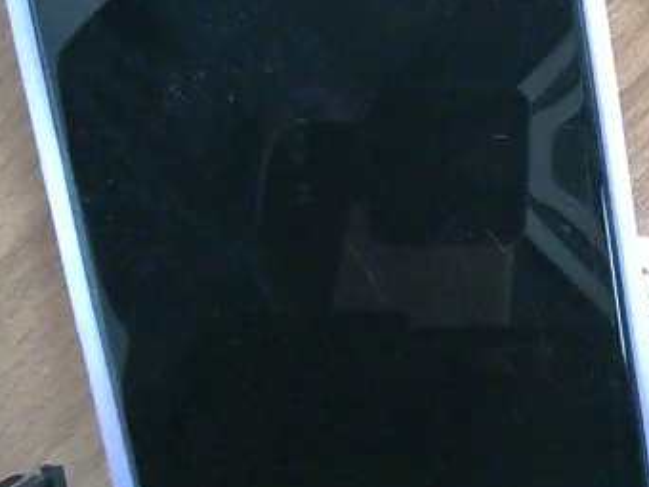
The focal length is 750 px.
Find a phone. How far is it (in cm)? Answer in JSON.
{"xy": [306, 10], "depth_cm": 9.9}
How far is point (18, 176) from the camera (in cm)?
11.1
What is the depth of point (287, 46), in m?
0.10
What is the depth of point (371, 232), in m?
0.10
